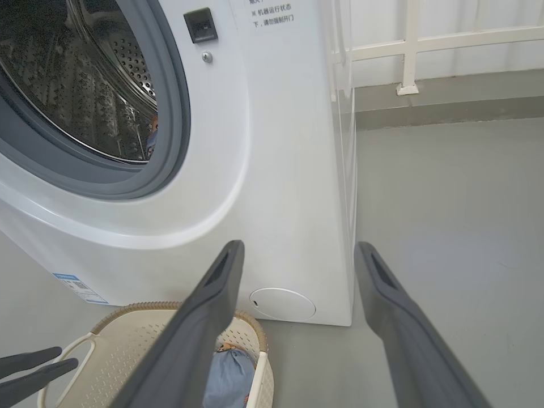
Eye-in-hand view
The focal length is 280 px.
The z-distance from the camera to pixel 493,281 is 438 millimeters.
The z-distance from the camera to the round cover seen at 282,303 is 417 millimeters.
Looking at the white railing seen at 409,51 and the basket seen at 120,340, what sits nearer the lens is the basket.
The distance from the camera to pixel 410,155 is 763 millimeters.
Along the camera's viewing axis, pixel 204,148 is 288 millimeters out.
